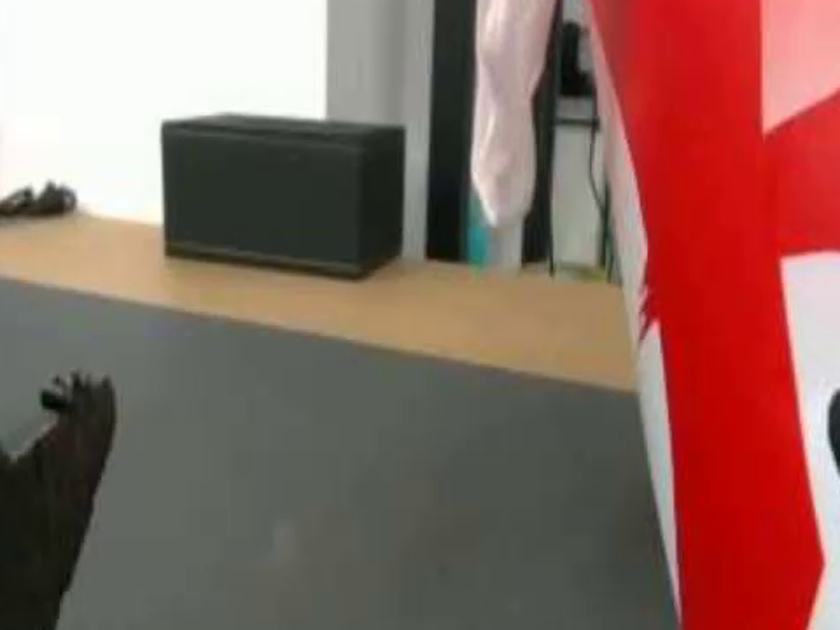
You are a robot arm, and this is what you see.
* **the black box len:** 22 centimetres
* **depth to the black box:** 77 centimetres
